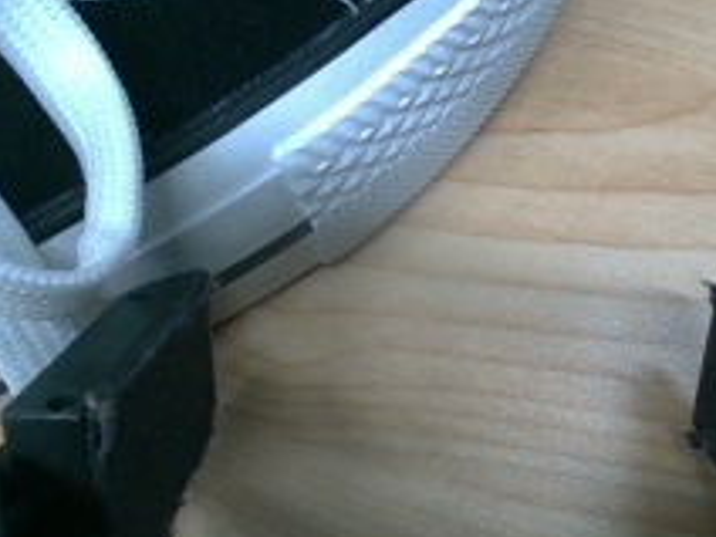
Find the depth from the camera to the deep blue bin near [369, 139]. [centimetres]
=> There isn't a deep blue bin in this view.
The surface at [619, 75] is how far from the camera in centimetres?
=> 13.8 centimetres or so.
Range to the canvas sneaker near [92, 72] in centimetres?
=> 8.2 centimetres.
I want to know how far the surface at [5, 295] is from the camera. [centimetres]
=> 7.0 centimetres.
